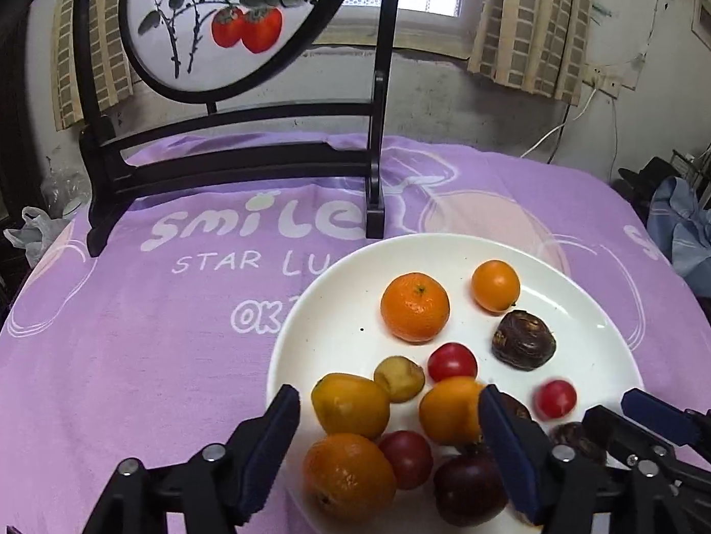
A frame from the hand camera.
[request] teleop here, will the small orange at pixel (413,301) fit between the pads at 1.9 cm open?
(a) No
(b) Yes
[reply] a
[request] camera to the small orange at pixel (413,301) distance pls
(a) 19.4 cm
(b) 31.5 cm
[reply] a
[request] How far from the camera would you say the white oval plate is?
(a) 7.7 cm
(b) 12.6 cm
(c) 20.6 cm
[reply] c
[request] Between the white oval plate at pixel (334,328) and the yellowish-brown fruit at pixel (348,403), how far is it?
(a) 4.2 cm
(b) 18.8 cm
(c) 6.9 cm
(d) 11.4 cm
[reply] c
